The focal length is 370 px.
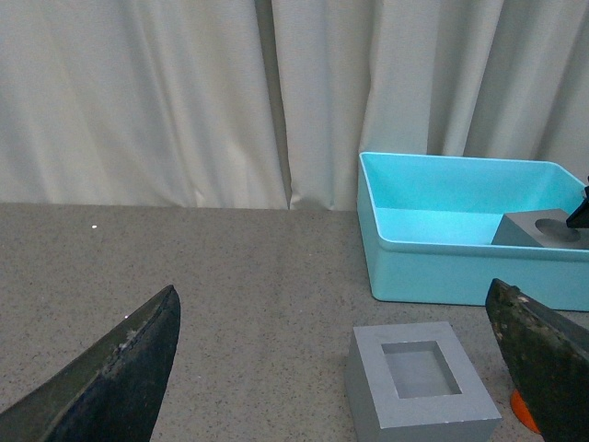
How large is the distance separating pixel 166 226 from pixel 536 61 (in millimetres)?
604

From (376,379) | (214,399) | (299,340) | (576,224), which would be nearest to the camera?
(376,379)

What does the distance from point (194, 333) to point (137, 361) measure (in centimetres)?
36.1

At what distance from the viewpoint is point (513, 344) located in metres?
0.088

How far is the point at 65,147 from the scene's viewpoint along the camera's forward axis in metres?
0.589

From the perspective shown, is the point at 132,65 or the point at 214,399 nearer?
the point at 214,399

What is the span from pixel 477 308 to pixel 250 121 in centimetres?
40.6

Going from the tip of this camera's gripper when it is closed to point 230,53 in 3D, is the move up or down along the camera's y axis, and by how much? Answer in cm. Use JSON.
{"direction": "up", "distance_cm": 25.6}

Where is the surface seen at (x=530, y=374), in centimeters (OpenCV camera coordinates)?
(5.4, 3.4, 8.4)

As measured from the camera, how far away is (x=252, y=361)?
38.6 cm

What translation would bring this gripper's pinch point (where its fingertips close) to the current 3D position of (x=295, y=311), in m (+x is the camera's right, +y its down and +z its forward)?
(-0.008, 0.085, 0.344)

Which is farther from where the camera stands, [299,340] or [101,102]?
[101,102]

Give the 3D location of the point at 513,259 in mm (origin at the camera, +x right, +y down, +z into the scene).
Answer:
(242, 36, 403)

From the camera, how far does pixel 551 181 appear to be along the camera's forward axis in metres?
0.594

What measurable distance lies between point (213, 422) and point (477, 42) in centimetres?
55.9

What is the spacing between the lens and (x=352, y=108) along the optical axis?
56.2 cm

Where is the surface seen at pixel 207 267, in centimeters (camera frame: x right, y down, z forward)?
(-12.0, 5.7, 51.1)

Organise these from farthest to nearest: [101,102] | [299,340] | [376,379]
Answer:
[101,102], [299,340], [376,379]

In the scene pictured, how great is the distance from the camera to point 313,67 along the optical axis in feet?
1.627

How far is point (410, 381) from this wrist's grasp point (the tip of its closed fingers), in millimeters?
242

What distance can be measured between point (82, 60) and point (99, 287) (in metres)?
0.312

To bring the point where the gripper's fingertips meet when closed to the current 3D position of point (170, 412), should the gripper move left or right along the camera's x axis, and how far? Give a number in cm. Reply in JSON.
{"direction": "left", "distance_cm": 12.5}

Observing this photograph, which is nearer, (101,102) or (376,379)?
(376,379)

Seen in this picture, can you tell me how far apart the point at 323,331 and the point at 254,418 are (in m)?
0.125

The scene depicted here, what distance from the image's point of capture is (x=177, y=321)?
3.75 inches

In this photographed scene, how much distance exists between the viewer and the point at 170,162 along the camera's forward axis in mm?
610

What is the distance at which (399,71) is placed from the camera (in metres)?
0.509
